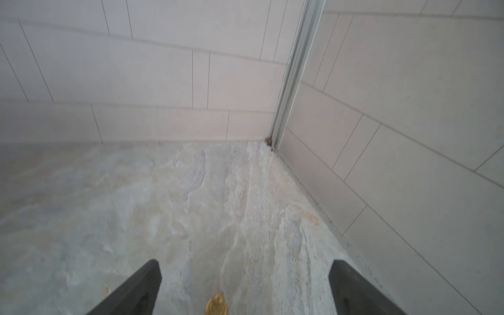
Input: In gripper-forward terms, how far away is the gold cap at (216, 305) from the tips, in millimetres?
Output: 42 millimetres forward.
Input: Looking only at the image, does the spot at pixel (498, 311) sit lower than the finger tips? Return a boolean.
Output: True.
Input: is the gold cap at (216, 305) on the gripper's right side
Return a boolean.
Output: false
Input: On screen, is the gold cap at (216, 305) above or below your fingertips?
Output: Below.
